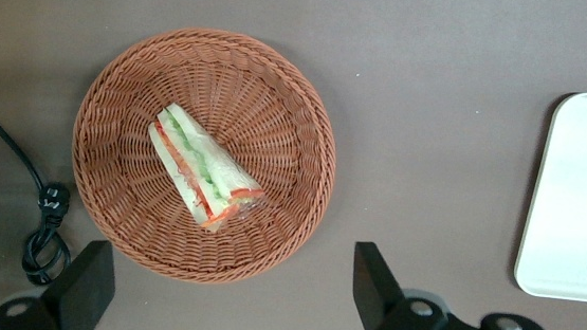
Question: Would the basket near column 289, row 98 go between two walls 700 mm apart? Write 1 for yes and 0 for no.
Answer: 1

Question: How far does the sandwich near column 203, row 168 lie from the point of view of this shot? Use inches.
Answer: Looks like 16.2 in.

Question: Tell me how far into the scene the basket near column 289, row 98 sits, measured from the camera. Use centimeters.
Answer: About 46.3 cm from the camera.

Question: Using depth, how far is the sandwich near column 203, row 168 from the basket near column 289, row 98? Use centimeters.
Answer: roughly 12.5 cm

